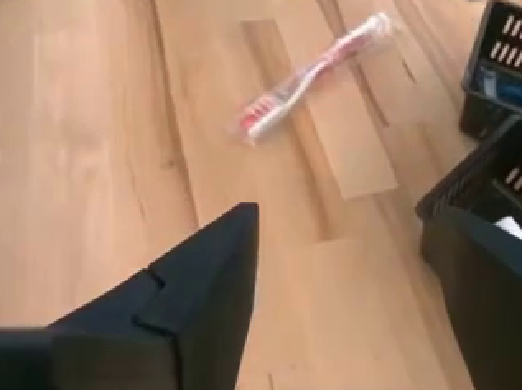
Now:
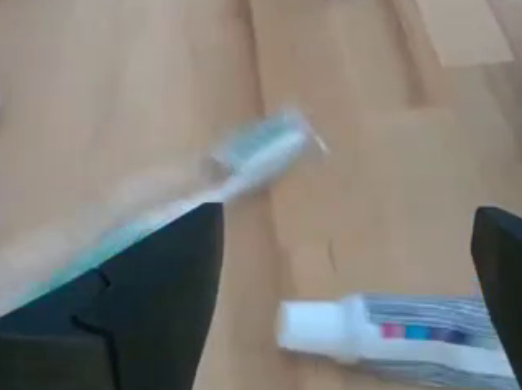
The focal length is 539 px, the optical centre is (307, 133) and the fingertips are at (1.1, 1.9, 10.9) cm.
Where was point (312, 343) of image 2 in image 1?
out of view
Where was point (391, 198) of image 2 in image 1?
[312, 328]
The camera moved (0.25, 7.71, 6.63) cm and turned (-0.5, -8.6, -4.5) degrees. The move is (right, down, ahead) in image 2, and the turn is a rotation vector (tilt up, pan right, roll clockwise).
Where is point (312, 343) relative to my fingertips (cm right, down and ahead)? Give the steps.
In image 1: out of view, so can't triangulate
Estimated depth ≈ 17.2 cm
Right of the camera = (x − centre x) × depth / focal length = (312 − 307) × 17.2 / 539 = 0.2 cm
Down from the camera = (y − centre y) × depth / focal length = (343 − 133) × 17.2 / 539 = 6.7 cm
From the fingertips = (right, down, depth) − fingertips = (0.2, 6.7, 17.2) − (1.1, 1.9, 10.9) = (-0.9, 4.8, 6.3) cm
Between the fingers? no
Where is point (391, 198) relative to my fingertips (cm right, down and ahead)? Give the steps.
In image 1: (312, 328)
Lens distortion: small
Corrected for the turn = (312, 328) rotated by (0.5, 8.6, 4.5) degrees = (378, 328)
Parallax in y = 328 − 198 = 130 px
Pixels from centre = 328 − 133 = 195 px
Depth = (focal length × move down − pixels from centre × move ahead) / parallax = (539 × 7.71 − 195 × 6.63) / 130 = (4155.69 − 1292.85) / 130 = 2862.84 / 130 = 22.0 cm
Right of the camera = (x − centre x) × depth / focal length = (391 − 307) × 22.0 / 539 = 3.4 cm
Down from the camera = (y − centre y) × depth / focal length = (198 − 133) × 22.0 / 539 = 2.7 cm
From the fingertips = (right, down, depth) − fingertips = (3.4, 2.7, 22.0) − (1.1, 1.9, 10.9) = (2.3, 0.8, 11.1) cm
Between the fingers? no
